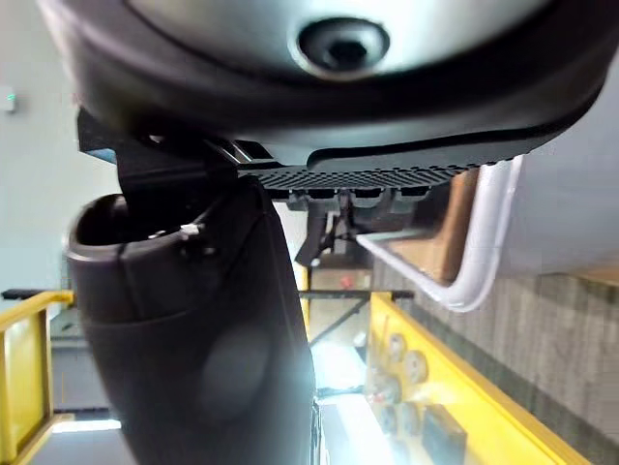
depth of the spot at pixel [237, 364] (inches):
2.2
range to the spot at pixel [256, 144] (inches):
2.5
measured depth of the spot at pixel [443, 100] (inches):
1.9
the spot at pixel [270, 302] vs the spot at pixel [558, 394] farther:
spot at pixel [558, 394]
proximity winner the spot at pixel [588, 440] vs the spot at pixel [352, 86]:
spot at pixel [352, 86]
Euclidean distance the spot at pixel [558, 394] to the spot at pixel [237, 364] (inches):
37.0
